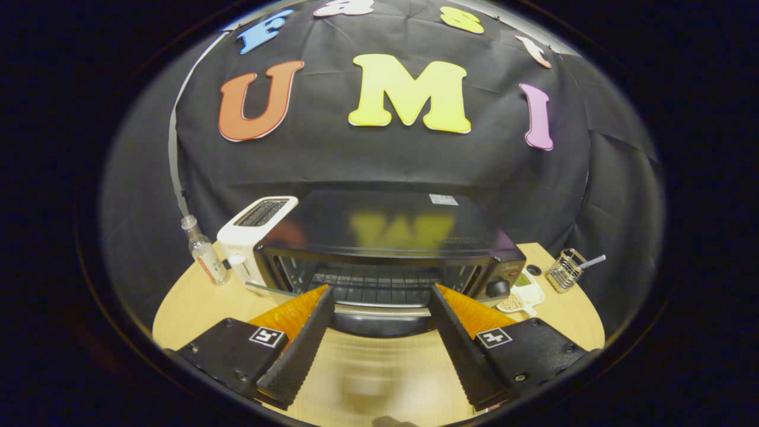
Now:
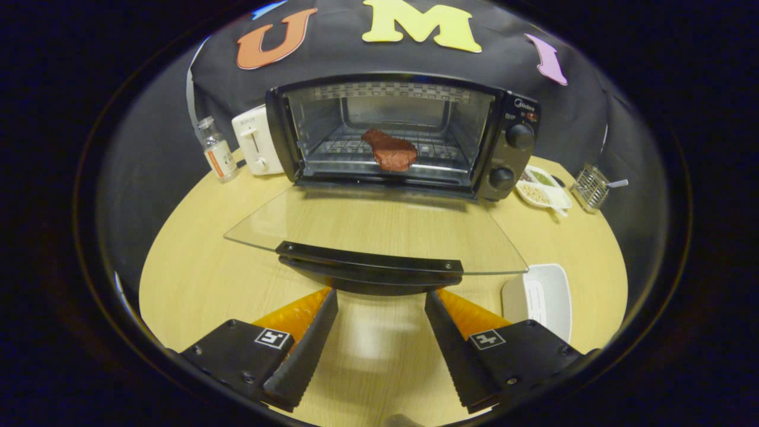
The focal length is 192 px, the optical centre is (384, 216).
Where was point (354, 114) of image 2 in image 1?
hidden
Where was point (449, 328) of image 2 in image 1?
on the gripper
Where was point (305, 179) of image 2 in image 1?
hidden
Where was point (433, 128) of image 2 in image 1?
hidden
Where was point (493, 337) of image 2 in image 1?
on the gripper
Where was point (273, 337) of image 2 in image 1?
on the gripper
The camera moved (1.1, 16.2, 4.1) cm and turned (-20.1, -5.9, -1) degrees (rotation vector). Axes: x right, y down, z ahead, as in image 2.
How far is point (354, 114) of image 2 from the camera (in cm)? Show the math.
Match in image 1: hidden, so can't triangulate
Depth by eye: about 39.2 cm
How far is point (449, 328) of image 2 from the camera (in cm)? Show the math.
Match in image 1: it moves with the camera, so can't triangulate
Depth by eye: about 8.7 cm
